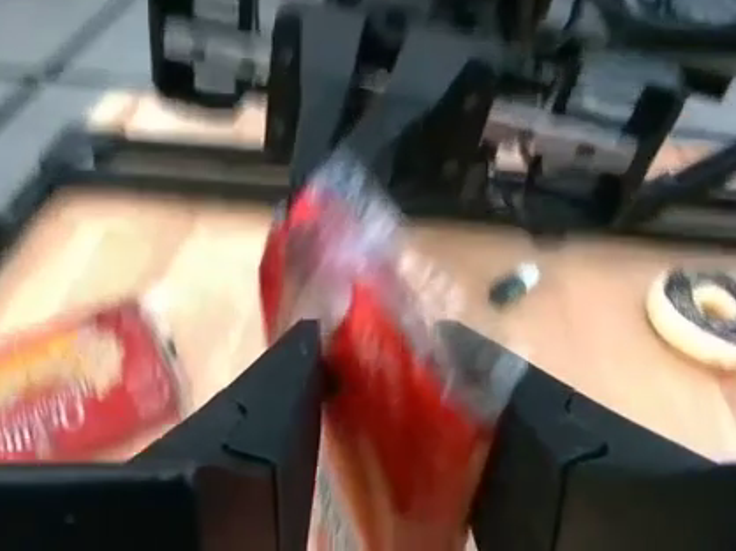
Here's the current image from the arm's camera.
which way to nudge the arm for the red popcorn packet located at (44, 398), left or right
left
Compute the distance along the gripper's forward axis from the finger tips to the red popcorn packet located at (44, 398). Use centimetres.
18.6 centimeters
teleop check: sideways distance from claw to the snack packet located at (419, 389)? Use centimetres.
right by 0.4 centimeters
